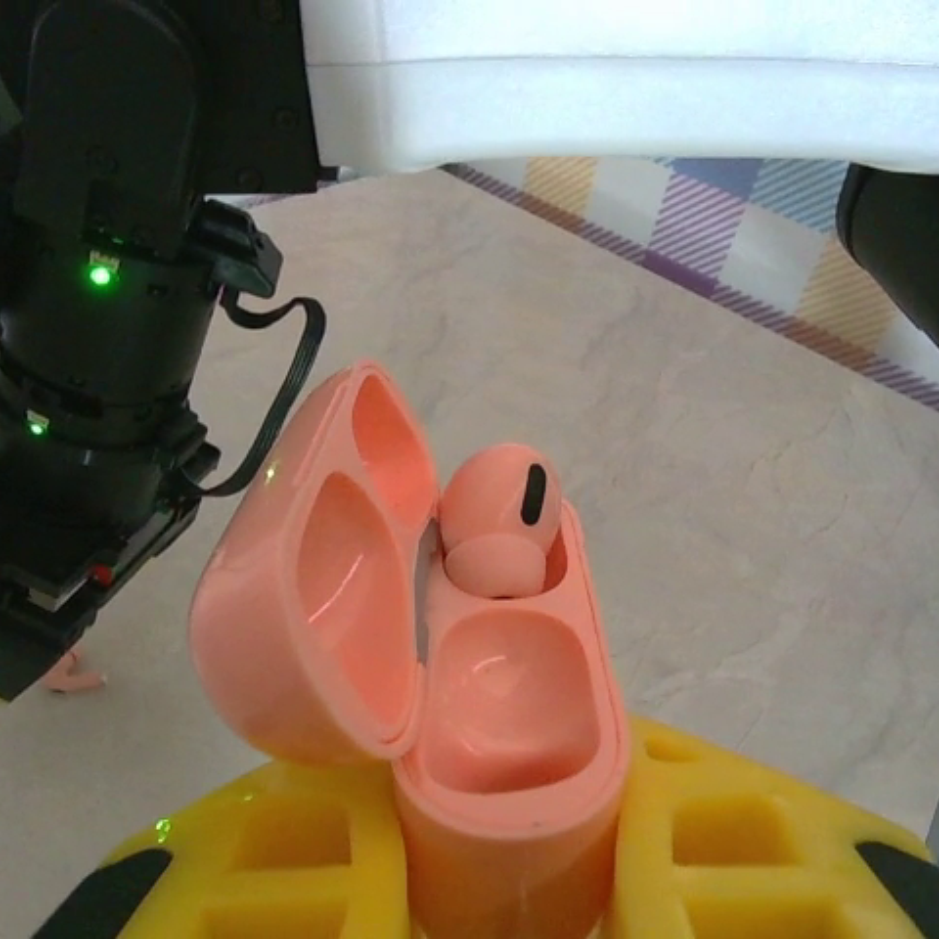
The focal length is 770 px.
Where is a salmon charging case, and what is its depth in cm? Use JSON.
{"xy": [507, 744], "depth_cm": 6.8}
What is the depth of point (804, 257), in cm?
76.1
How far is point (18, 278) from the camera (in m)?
0.206
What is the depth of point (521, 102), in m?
0.181
